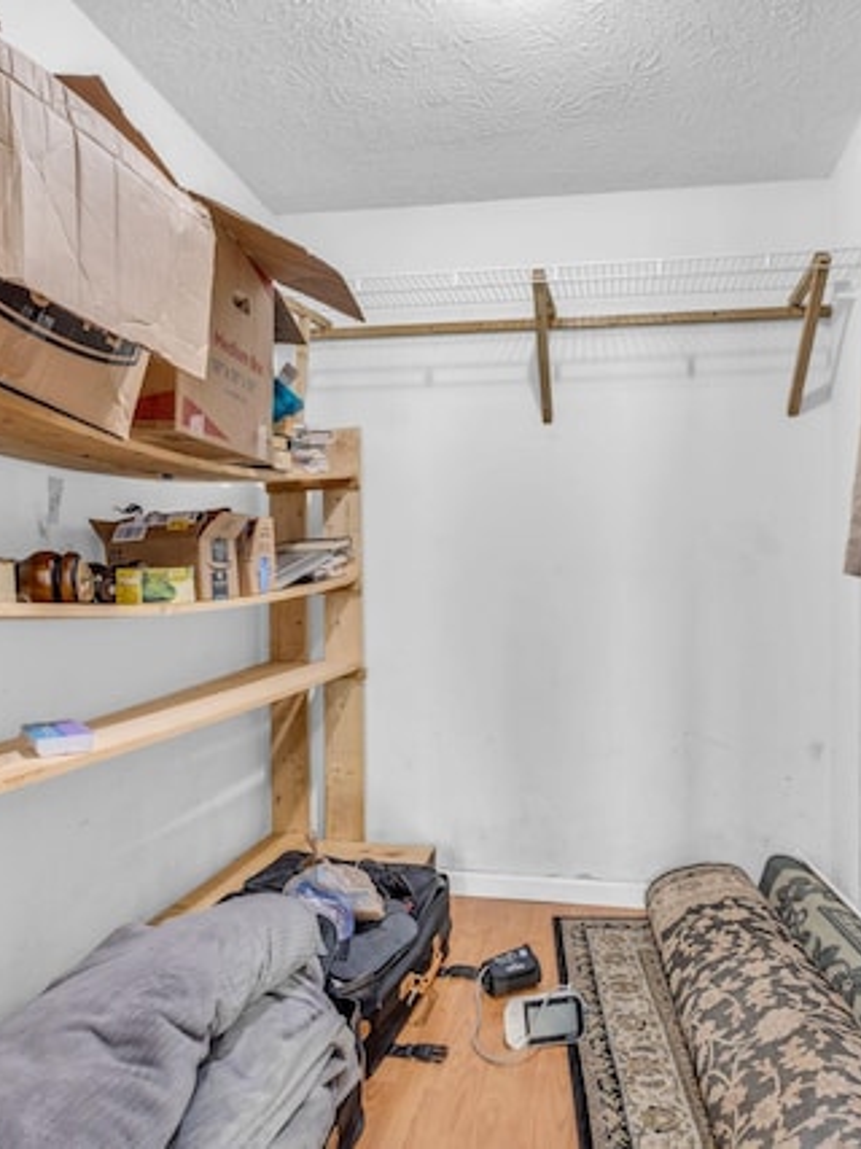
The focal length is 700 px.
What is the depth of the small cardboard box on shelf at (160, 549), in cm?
145.9
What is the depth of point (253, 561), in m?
1.69
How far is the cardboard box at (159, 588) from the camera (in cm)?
133.7
